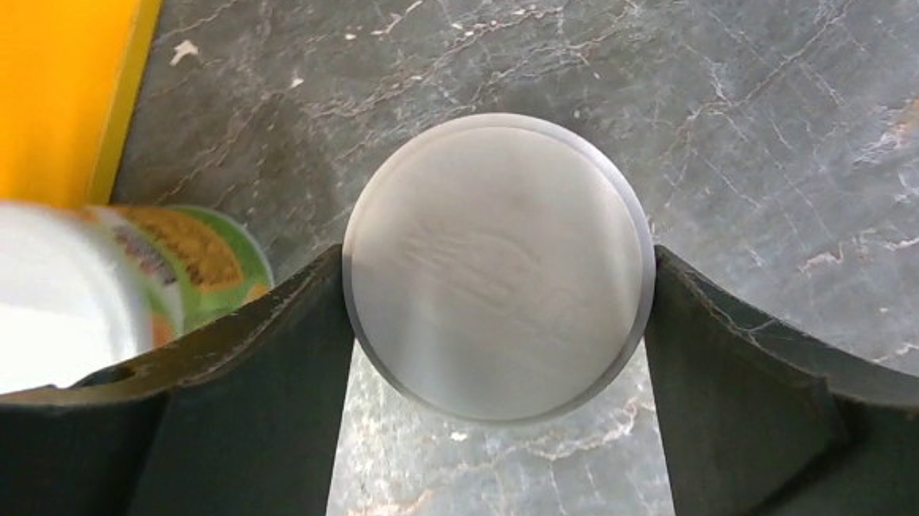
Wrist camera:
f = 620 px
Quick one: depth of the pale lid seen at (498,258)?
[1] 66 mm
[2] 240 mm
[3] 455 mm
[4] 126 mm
4
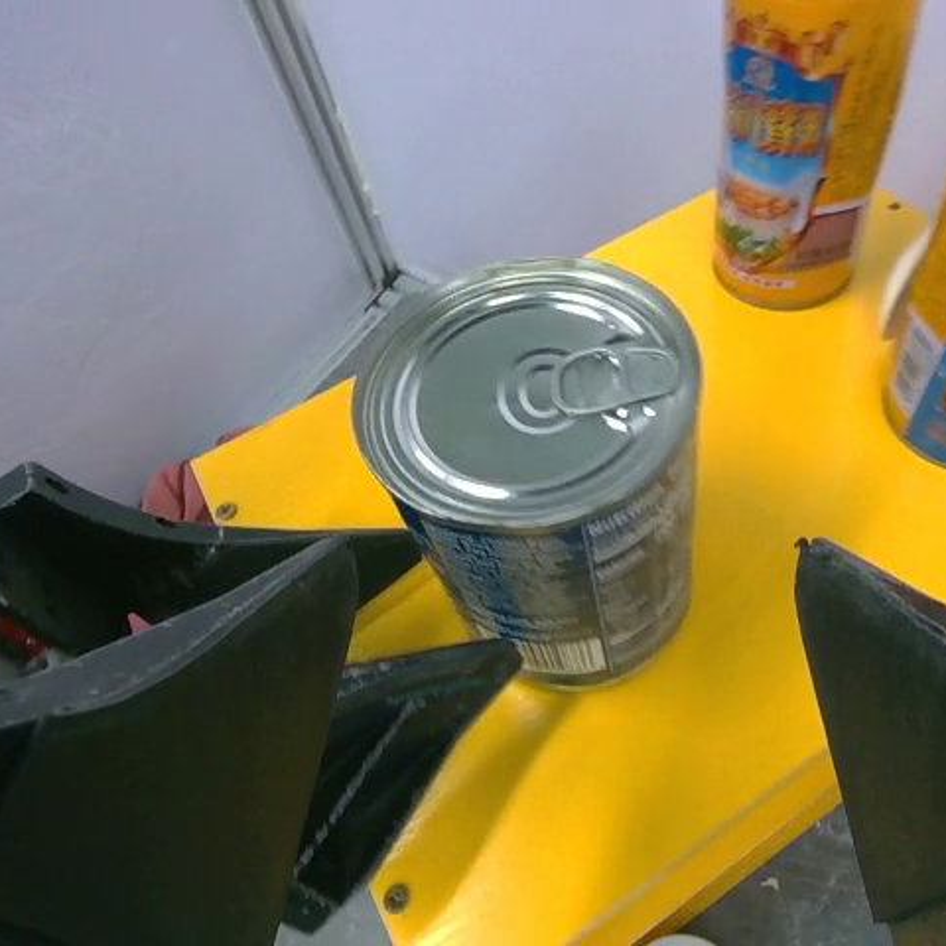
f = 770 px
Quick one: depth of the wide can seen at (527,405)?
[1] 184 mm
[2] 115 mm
1
